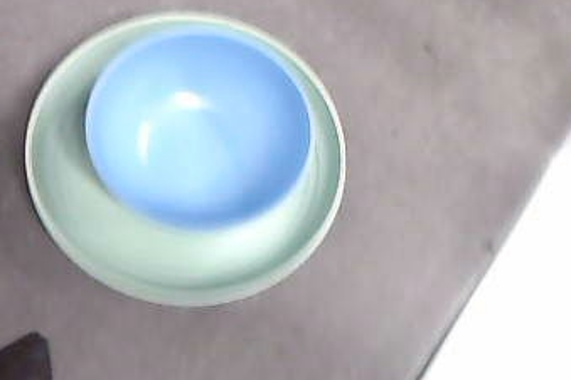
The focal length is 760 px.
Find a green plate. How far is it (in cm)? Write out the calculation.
Location: (142, 258)
Endpoints: (26, 159), (344, 159)
Size in the image = 344 − 26 = 318 px
Actual size ≈ 20.0 cm
Depth = focal length × actual size ÷ size in the image = 760 × 20.0 ÷ 318 = 47.8 cm
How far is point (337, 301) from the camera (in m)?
0.50
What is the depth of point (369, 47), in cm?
57.4
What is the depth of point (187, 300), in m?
0.47
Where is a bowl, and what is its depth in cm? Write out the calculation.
Location: (197, 120)
Endpoints: (95, 164), (301, 92)
Size in the image = √((301 − 95)² + (164 − 92)²) = 218 px
Actual size ≈ 13.7 cm
Depth = focal length × actual size ÷ size in the image = 760 × 13.7 ÷ 218 = 47.8 cm
